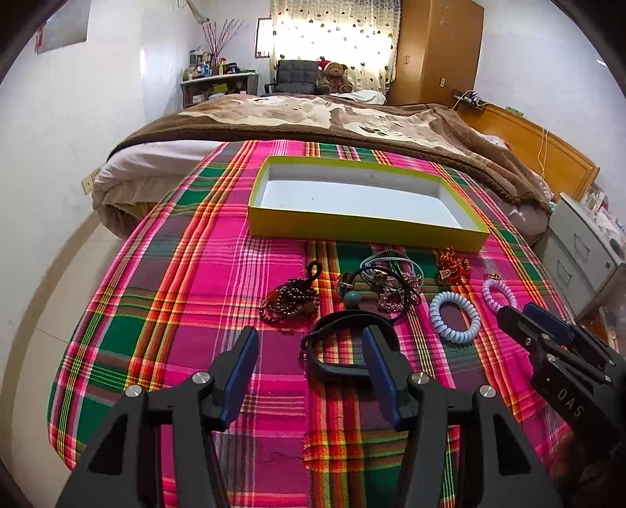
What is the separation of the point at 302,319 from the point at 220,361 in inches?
3.73

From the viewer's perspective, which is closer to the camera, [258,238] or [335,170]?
[258,238]

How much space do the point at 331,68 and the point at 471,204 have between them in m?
2.467

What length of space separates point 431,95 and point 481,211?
6.315ft

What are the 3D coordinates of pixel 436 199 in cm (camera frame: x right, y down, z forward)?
(20.5, -11.1, 33.8)

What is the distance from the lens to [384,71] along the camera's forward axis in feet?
6.045

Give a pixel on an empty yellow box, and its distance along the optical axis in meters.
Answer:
(364, 229), 0.228 meters

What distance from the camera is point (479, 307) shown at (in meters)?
0.192

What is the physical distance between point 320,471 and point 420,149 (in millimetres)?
735

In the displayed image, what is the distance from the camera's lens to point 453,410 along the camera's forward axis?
0.200 feet

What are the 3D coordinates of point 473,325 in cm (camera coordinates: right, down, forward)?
(14.4, 4.9, 17.0)

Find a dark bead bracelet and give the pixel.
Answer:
(288, 303)

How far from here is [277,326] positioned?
0.556 ft

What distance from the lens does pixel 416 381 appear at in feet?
0.238

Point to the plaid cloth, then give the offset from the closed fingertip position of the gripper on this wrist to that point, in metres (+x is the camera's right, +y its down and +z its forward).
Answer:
(196,313), offset (-0.086, -0.001, 0.038)

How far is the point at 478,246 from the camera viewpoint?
0.245 meters

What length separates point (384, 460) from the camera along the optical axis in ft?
0.342

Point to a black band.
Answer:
(344, 346)

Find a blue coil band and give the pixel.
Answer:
(454, 317)

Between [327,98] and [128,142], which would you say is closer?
[128,142]

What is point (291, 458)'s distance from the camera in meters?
0.104

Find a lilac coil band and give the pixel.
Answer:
(499,293)

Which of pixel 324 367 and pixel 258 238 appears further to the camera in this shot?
pixel 258 238
